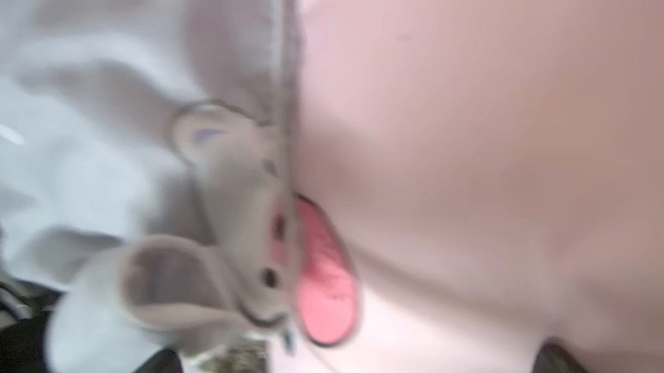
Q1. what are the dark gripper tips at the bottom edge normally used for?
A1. gripping and picking things up

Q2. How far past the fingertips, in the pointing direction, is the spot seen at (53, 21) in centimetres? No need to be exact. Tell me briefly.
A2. 5 cm more.

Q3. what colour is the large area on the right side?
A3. it's a pale pink.

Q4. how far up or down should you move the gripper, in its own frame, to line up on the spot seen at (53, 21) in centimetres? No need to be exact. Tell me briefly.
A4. Just 7 cm up.

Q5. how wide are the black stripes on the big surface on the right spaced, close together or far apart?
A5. it has no black stripes, it's plain

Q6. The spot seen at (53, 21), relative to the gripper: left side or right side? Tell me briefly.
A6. The spot seen at (53, 21)? left.

